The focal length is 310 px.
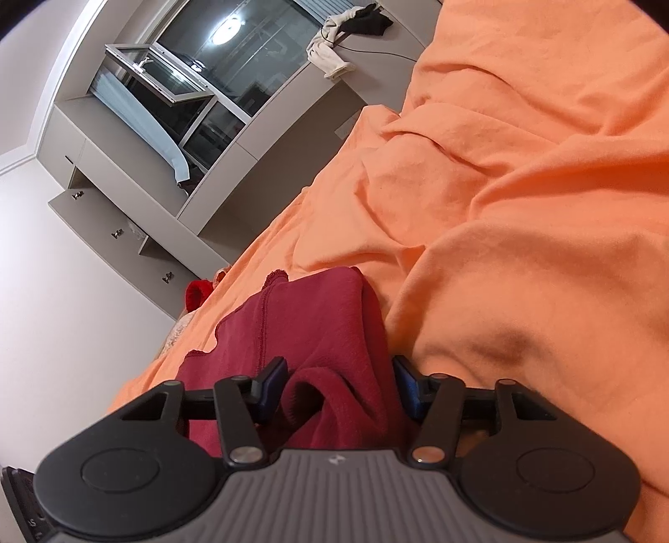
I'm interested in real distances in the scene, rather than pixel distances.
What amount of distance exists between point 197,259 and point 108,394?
1.109 metres

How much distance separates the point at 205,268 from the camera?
80.91 inches

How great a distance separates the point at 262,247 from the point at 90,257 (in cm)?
196.1

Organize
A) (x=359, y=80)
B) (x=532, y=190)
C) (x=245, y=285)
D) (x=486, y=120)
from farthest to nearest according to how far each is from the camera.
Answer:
(x=359, y=80)
(x=245, y=285)
(x=486, y=120)
(x=532, y=190)

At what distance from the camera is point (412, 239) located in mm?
223

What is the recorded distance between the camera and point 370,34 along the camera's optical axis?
1.177 m

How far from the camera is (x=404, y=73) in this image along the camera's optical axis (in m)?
1.292

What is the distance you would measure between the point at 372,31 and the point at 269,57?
3.806 feet

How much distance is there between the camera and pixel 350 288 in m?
0.157

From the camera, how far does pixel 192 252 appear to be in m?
1.988

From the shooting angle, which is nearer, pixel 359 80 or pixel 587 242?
pixel 587 242

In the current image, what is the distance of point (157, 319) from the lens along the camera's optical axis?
1.944m

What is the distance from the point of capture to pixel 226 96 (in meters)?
1.956

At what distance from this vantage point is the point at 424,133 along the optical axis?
228 millimetres

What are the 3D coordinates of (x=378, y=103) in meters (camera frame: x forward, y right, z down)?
(1.422, 0.214, -1.008)

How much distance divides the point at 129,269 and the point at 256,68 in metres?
1.848

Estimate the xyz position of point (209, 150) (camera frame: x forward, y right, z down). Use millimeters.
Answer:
(2268, -1092, -1209)

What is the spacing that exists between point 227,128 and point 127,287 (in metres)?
1.472

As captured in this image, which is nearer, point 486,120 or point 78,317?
point 486,120

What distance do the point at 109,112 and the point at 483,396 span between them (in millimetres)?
2960

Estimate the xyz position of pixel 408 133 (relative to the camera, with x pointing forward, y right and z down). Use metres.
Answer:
(0.257, 0.065, -0.148)

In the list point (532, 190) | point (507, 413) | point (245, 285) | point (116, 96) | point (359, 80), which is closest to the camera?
point (507, 413)

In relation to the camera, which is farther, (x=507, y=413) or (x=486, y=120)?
(x=486, y=120)
